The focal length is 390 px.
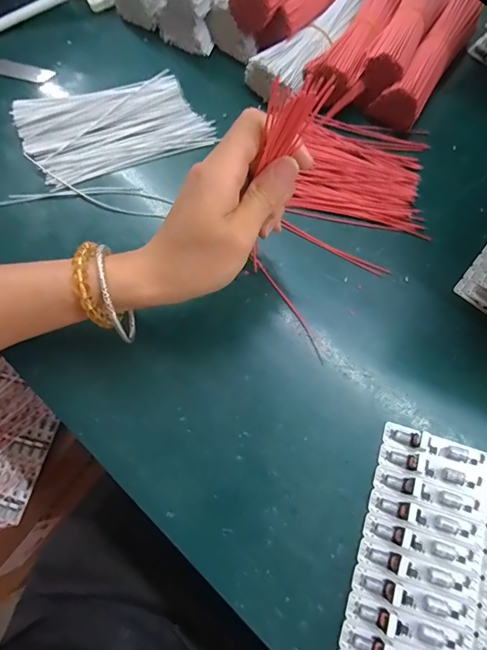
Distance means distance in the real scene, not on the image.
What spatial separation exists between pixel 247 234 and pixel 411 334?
0.498ft

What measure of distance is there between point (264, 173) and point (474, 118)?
0.27 meters

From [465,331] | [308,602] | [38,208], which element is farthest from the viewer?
[38,208]

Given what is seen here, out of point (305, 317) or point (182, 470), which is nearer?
point (182, 470)

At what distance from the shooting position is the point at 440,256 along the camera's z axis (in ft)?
1.01

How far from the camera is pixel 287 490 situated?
252 mm

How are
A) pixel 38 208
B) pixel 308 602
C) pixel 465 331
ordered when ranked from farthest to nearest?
1. pixel 38 208
2. pixel 465 331
3. pixel 308 602

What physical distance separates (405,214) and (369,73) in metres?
0.13

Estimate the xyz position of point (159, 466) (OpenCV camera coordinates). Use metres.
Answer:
(-0.053, 0.092, 0.259)

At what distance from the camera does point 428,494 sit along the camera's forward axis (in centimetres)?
24.5

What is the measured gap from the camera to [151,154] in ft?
1.17

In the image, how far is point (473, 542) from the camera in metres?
0.23

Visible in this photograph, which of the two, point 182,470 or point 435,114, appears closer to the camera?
point 182,470

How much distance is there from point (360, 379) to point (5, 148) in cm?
35.9

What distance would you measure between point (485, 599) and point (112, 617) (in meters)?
0.30

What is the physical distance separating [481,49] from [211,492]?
47.9 centimetres

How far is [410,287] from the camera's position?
299mm

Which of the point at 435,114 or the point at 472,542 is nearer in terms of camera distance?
the point at 472,542

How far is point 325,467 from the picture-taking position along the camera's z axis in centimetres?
25.5

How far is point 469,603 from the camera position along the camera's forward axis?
8.69 inches

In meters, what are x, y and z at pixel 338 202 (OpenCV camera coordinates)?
(0.081, -0.102, 0.327)

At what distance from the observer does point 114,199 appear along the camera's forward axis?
34.4 cm

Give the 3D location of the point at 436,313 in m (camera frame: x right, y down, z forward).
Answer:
(0.149, -0.009, 0.291)
